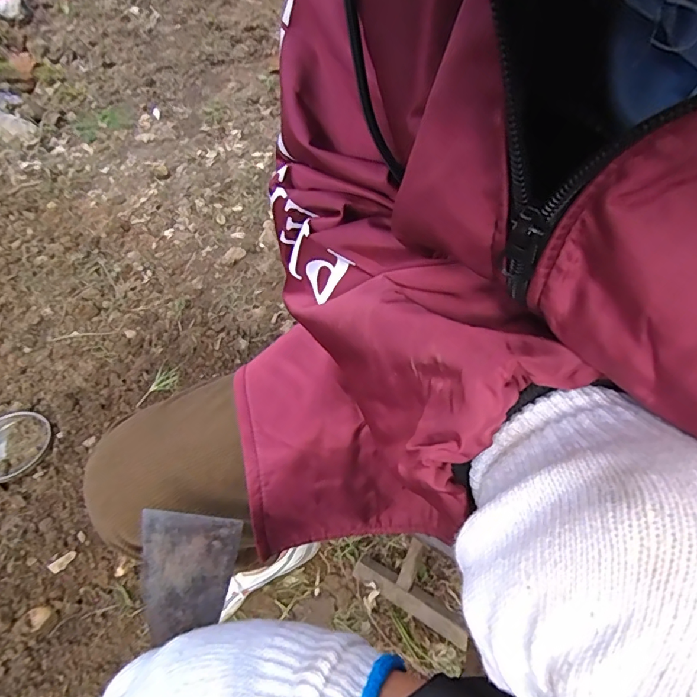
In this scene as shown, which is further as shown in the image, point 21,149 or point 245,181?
point 21,149

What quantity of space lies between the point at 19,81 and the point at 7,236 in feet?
3.035

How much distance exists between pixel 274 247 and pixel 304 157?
2.972ft

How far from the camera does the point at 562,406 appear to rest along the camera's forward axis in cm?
16.5

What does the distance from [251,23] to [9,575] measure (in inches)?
80.16

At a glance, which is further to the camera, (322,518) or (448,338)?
(322,518)

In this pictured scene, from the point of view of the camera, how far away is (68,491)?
79.8 centimetres

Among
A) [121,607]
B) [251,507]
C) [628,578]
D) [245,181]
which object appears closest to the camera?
[628,578]

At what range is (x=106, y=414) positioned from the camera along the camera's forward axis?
85.3 cm

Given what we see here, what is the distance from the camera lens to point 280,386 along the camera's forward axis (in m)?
0.359

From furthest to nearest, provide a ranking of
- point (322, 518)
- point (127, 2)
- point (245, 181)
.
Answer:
1. point (127, 2)
2. point (245, 181)
3. point (322, 518)

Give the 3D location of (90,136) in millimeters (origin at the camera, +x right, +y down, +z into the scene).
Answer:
(-846, -694, 1514)

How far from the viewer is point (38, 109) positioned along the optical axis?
1.593 meters

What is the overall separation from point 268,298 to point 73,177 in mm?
811

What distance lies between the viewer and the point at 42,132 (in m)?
1.498

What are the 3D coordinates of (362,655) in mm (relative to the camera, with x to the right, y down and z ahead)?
(5, 117, 180)

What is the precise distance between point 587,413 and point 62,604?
848 millimetres

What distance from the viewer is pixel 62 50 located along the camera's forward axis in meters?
1.964

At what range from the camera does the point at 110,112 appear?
161.2 centimetres

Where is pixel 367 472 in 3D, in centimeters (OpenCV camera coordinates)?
(1.5, 10.0, 38.1)

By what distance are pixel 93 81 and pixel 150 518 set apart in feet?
6.700

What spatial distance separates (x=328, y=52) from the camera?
253 millimetres

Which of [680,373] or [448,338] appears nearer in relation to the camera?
[680,373]
